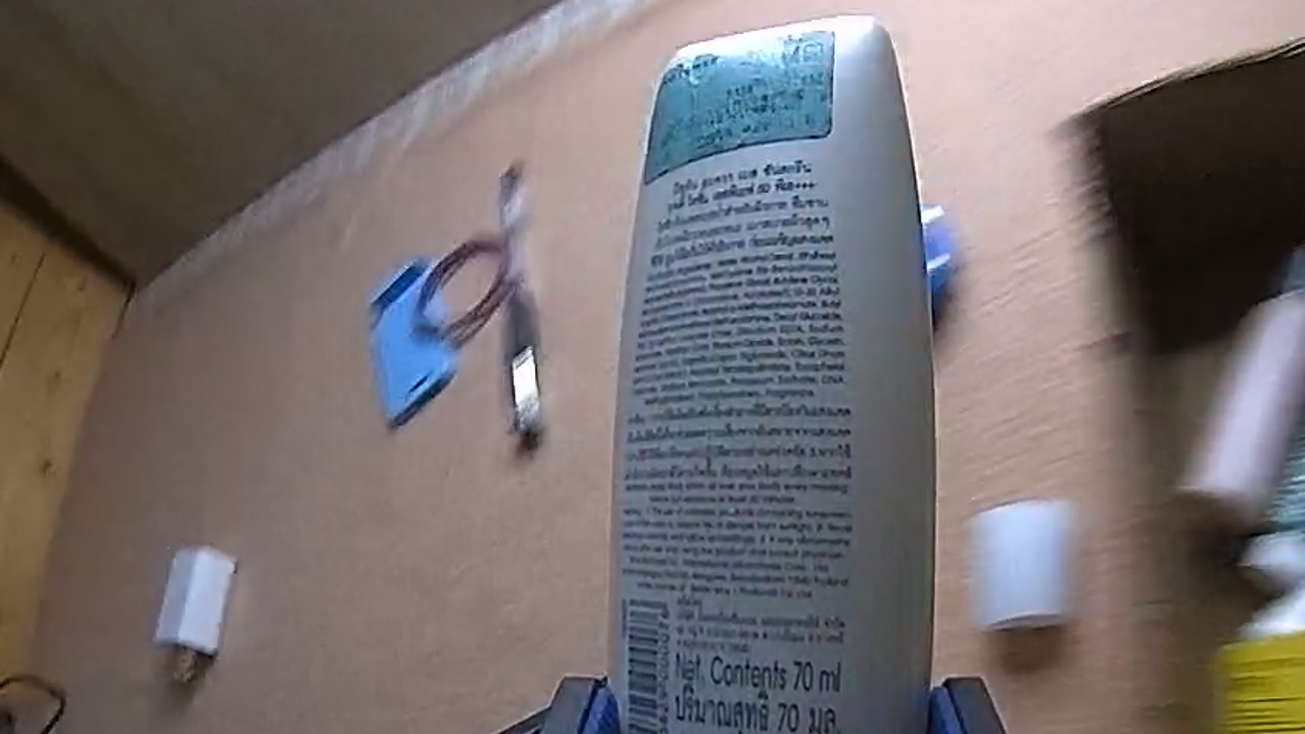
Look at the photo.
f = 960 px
The white charger at <196, 609> is fixed in place; which horizontal direction should the small white cylinder at <1021, 566> be shifted to reach it?
=> left
Relative to the white charger at <196, 609>, is the small white cylinder at <1021, 566> farther from or closer to the camera?
=> closer
Is the small white cylinder at <1021, 566> narrow enough for a 0.01 m grip? Reply YES or NO.
=> NO
